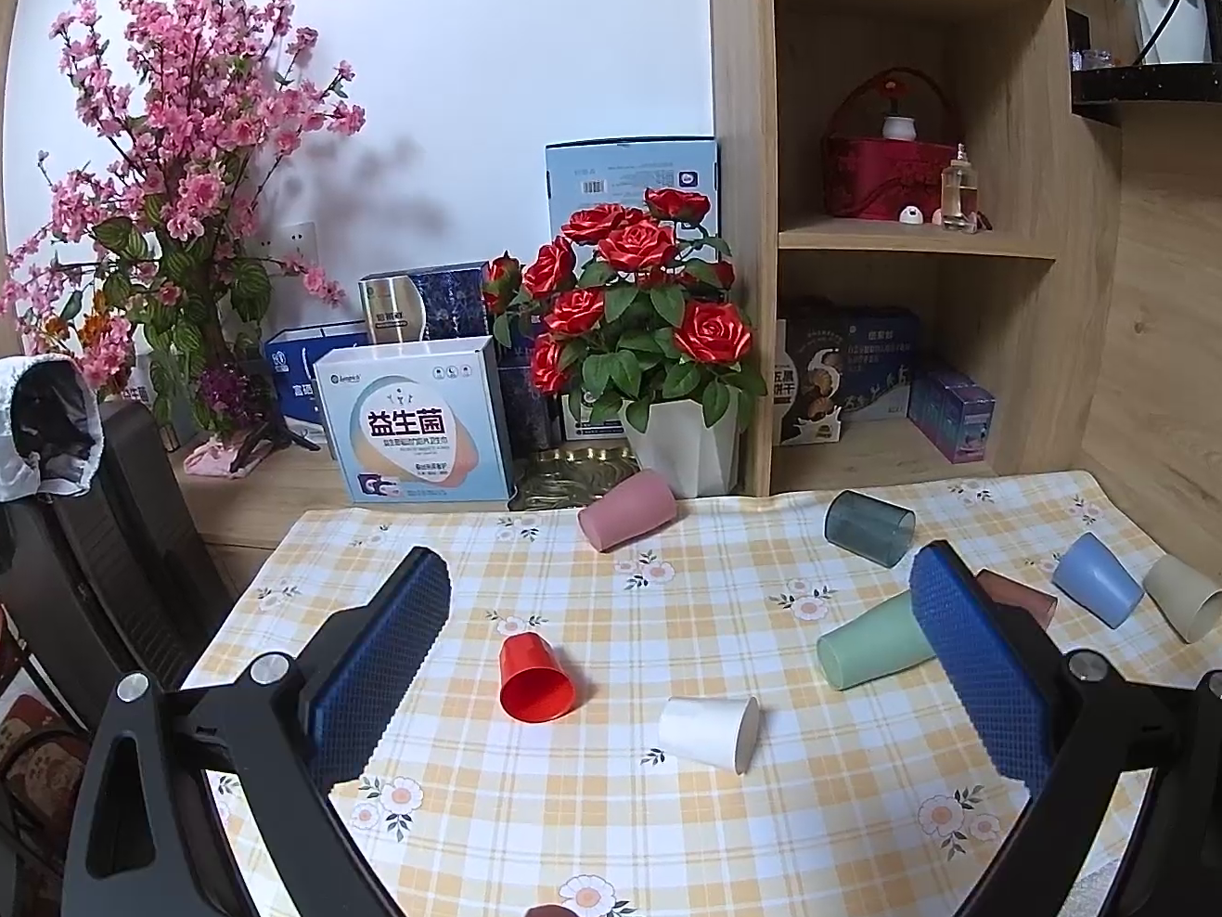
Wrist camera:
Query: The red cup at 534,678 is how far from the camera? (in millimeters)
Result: 450 millimeters
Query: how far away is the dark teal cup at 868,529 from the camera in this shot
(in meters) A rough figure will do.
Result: 0.61 meters
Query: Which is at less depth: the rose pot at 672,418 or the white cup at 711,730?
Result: the white cup
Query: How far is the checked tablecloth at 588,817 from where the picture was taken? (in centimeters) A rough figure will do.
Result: 34 centimeters
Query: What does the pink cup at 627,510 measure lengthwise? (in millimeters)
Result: 118 millimeters
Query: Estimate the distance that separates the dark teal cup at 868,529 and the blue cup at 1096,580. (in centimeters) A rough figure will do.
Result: 28 centimeters
